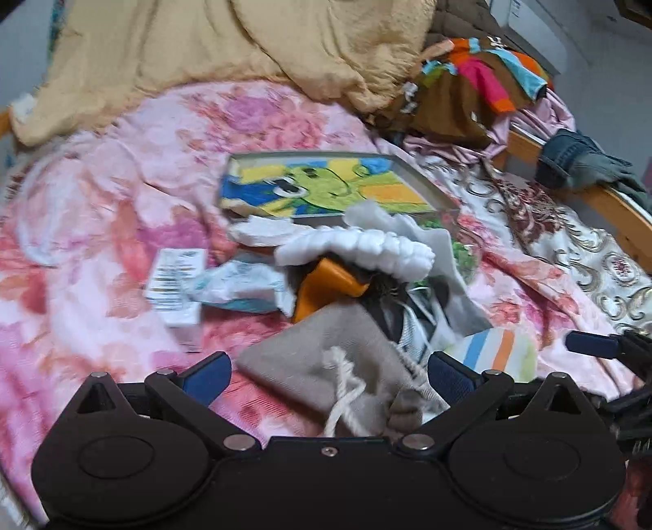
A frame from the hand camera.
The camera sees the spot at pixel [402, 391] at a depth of 16 centimetres.
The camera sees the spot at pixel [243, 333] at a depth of 26 centimetres.
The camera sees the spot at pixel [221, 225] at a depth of 35 centimetres.
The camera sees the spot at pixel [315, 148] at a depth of 65 centimetres.
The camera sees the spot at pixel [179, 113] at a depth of 53 centimetres.
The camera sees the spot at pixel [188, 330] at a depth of 22 centimetres.
